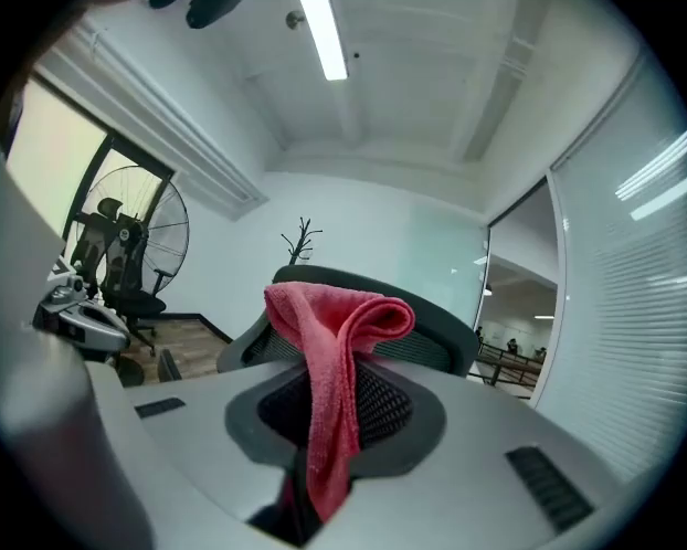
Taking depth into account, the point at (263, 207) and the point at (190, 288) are 160 cm apart.
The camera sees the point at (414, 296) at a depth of 15 cm.
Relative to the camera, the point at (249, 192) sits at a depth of 202 cm.
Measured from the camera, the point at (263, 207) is 210 cm away.
